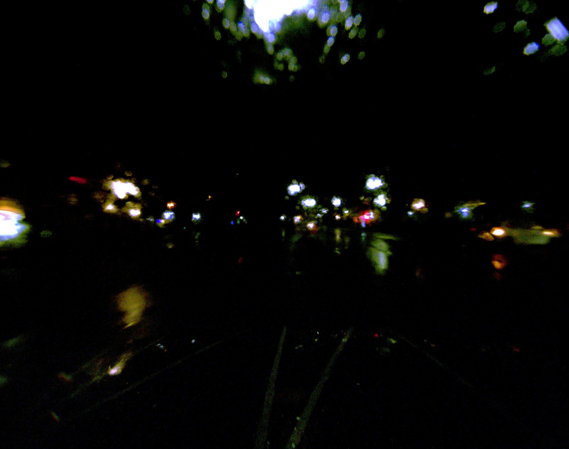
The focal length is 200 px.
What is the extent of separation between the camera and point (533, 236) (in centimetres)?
1026

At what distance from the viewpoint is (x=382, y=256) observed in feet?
28.9

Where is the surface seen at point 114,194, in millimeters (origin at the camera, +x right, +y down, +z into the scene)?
(-11652, -2185, 13585)

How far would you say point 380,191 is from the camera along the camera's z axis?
193 ft

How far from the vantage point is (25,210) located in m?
7.40

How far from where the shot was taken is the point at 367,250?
35.8ft

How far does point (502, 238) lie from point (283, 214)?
219 feet

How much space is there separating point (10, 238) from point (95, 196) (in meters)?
21.3

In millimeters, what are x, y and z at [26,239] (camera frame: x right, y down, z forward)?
(-9589, 461, 7397)

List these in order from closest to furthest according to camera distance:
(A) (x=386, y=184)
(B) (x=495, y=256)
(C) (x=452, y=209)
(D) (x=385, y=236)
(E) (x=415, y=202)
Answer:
1. (B) (x=495, y=256)
2. (E) (x=415, y=202)
3. (D) (x=385, y=236)
4. (C) (x=452, y=209)
5. (A) (x=386, y=184)

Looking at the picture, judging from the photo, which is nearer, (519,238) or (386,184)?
(519,238)

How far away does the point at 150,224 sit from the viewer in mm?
39979

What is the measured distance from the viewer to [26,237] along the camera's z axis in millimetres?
7392

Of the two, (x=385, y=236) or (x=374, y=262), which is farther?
(x=385, y=236)

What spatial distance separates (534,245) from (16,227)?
22810mm

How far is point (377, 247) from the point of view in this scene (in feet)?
38.4

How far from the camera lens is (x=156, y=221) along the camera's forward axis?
33807 millimetres

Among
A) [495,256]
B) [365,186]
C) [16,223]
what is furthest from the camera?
[365,186]

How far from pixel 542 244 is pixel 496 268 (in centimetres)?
281

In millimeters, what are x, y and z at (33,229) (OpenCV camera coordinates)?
(-9552, 120, 7555)

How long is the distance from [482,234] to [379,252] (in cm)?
601

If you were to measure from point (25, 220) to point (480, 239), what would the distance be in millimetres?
20519
